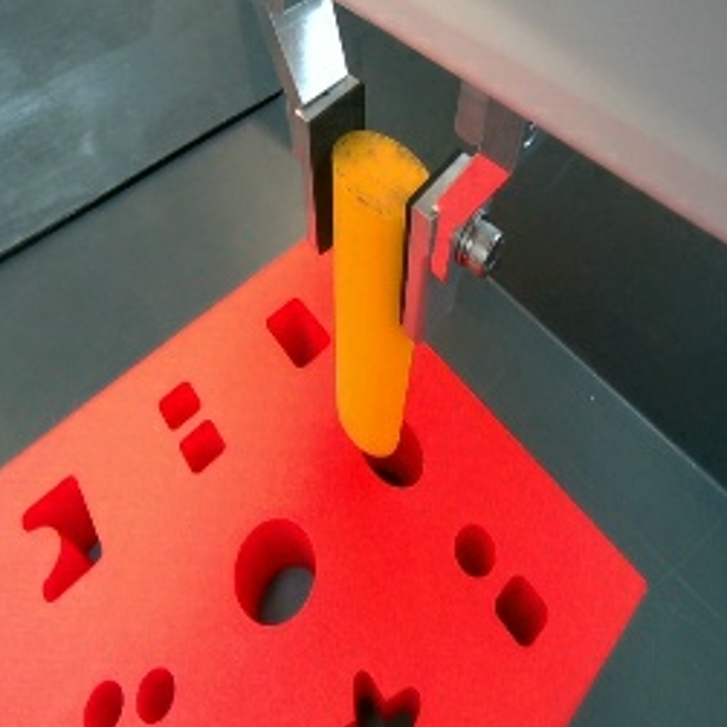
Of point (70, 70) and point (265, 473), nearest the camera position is point (265, 473).
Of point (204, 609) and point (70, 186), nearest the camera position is point (204, 609).
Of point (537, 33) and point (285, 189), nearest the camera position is point (537, 33).
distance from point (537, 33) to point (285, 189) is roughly 346 mm
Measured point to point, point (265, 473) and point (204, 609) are 51 mm apart.
